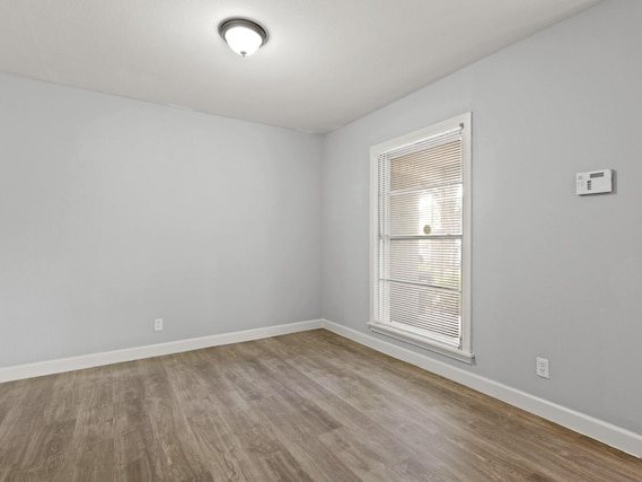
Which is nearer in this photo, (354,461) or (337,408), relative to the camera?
(354,461)

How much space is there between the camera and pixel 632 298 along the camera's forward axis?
2.04m

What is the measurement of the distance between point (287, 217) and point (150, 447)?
10.1ft

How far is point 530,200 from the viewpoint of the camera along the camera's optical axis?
2.54m

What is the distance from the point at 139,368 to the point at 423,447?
2.74 meters

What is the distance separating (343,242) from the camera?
15.0 ft

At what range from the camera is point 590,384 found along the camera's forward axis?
2.21 metres

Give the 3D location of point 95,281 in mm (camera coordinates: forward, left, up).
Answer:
(3455, 2260, -407)

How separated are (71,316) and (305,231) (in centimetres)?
279

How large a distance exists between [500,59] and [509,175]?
926 millimetres

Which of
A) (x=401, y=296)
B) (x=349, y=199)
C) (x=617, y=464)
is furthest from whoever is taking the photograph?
(x=349, y=199)

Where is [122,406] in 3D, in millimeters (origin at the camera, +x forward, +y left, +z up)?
(2624, 1510, -1260)

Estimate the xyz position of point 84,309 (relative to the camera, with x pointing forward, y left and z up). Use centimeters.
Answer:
(340, 234, -68)

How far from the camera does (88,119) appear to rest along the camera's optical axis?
3426 millimetres

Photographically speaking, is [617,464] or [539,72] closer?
[617,464]

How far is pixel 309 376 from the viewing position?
3214 millimetres

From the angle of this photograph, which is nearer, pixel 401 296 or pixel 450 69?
pixel 450 69

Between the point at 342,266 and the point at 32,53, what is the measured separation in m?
3.66

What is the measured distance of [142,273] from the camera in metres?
3.70

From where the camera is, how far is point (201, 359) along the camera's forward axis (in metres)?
3.66

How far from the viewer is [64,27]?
241 centimetres

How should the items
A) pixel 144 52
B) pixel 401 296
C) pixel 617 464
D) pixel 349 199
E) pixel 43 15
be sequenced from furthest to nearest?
pixel 349 199 > pixel 401 296 > pixel 144 52 > pixel 43 15 > pixel 617 464

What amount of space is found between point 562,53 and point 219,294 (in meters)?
3.88
